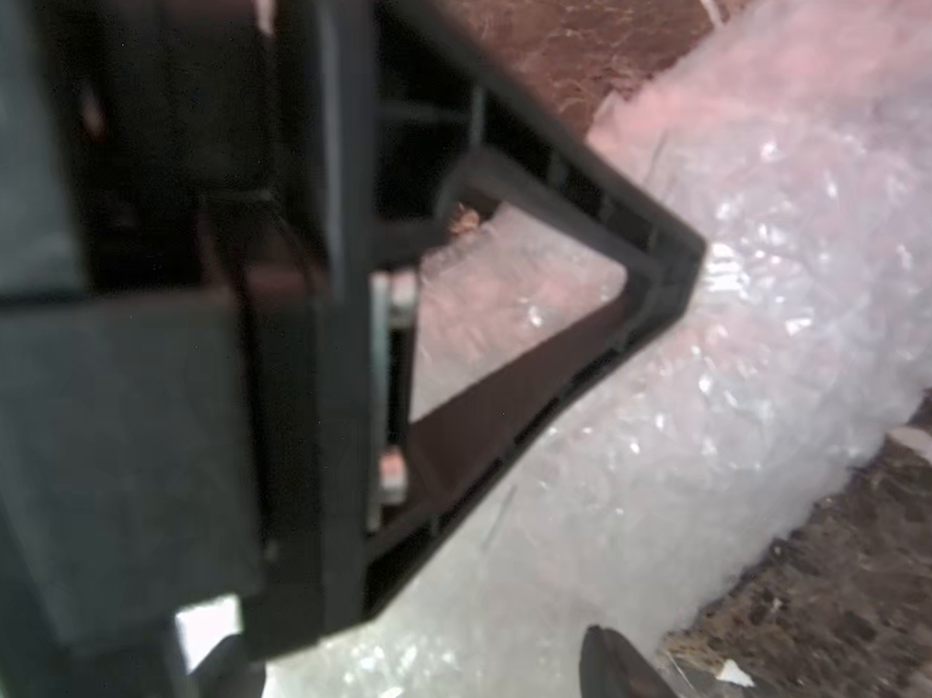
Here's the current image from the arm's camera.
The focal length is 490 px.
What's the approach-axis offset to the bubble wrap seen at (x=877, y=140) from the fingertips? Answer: 33 mm.
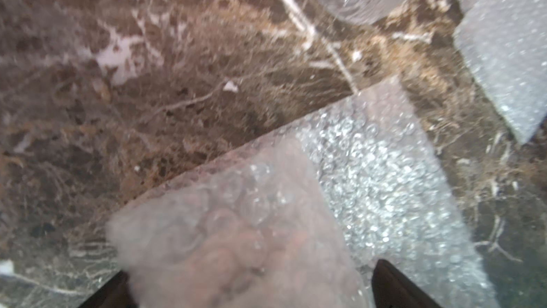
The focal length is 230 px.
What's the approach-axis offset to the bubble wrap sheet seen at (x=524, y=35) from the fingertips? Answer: 179 mm.
